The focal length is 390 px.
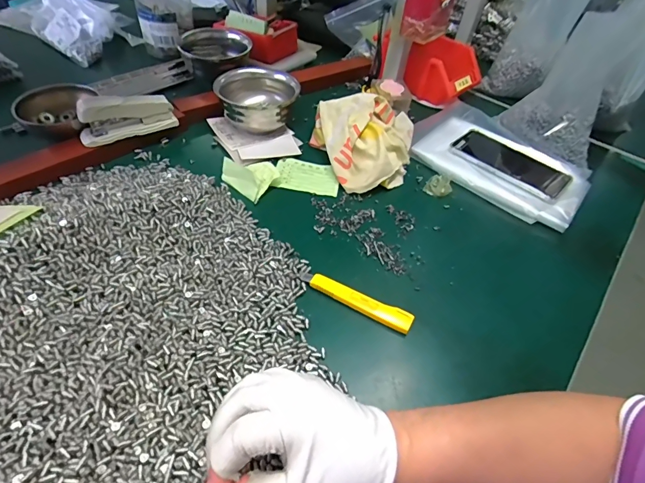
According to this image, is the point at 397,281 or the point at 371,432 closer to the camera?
the point at 371,432

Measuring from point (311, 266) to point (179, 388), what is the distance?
18.1 centimetres

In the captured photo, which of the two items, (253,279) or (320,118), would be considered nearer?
(253,279)

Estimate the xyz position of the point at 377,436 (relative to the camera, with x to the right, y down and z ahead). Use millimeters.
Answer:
(36, 127, 251)

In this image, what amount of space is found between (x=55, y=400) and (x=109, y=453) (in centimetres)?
6.3

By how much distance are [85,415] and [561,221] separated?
1.858ft

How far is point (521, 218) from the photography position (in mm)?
514

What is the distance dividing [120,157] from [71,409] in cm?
35.6

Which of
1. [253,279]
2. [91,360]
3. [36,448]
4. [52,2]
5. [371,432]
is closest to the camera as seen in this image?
[371,432]

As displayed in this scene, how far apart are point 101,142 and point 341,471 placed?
497 millimetres

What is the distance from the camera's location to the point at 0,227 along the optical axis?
397mm

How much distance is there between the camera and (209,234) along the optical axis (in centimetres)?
45.1

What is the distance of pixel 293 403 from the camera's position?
241mm

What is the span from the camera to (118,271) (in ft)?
1.301

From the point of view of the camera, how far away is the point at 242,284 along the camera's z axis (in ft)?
1.350

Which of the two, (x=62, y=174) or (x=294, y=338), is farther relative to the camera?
(x=62, y=174)

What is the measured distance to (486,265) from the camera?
0.466m

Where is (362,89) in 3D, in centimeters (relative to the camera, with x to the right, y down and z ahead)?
(7.4, -28.3, 71.7)

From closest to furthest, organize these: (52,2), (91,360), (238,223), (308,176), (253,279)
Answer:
(91,360)
(253,279)
(238,223)
(308,176)
(52,2)

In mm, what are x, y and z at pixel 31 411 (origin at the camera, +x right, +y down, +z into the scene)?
(-227, 133, 302)

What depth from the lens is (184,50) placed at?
657 millimetres

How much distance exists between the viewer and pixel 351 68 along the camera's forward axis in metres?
0.740

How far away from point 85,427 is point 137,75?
0.608m
